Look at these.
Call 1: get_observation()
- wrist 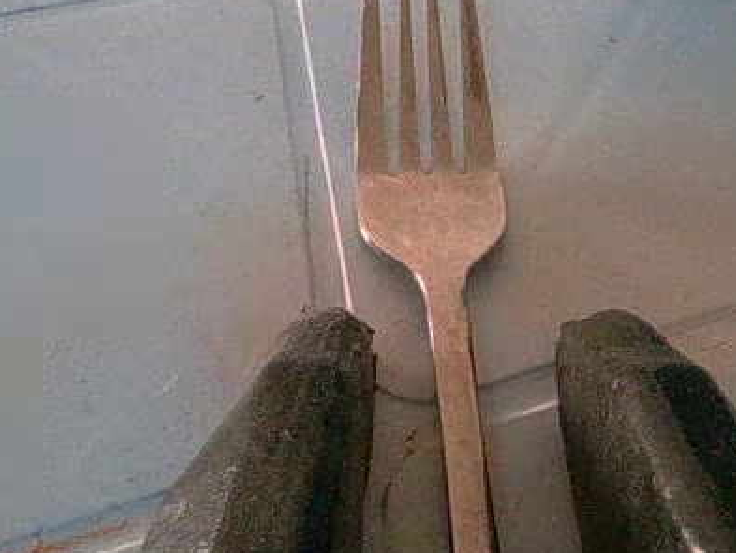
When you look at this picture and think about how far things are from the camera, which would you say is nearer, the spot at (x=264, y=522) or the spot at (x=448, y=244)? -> the spot at (x=264, y=522)
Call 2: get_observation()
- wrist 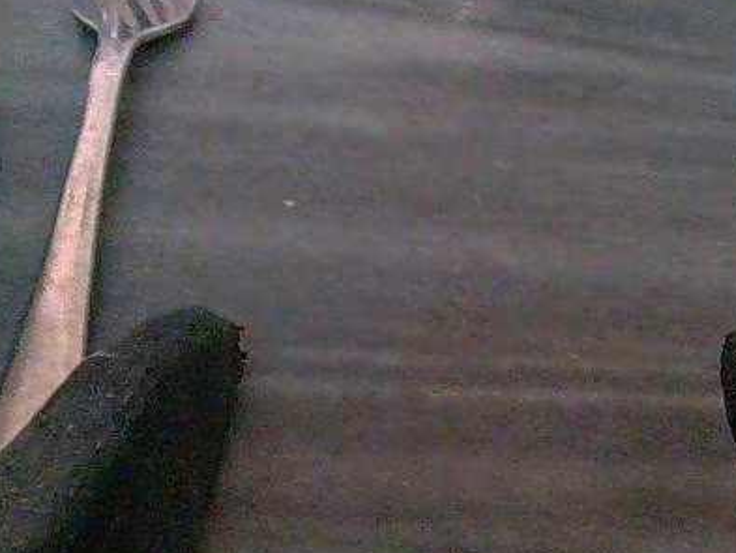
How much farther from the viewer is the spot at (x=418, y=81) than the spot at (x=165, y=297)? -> approximately 0.037 m
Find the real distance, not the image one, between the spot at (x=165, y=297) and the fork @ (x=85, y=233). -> approximately 0.015 m
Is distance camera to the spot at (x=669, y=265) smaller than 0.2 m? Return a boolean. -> true
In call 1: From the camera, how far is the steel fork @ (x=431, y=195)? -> approximately 0.124 m
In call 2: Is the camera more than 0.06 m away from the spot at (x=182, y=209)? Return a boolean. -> true
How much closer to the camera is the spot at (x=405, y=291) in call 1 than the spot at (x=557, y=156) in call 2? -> 0.029 m
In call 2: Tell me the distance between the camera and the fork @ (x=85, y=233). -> approximately 0.115 m
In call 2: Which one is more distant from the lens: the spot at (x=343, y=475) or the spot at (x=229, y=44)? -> the spot at (x=229, y=44)
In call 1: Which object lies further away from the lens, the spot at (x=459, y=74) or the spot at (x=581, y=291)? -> the spot at (x=459, y=74)
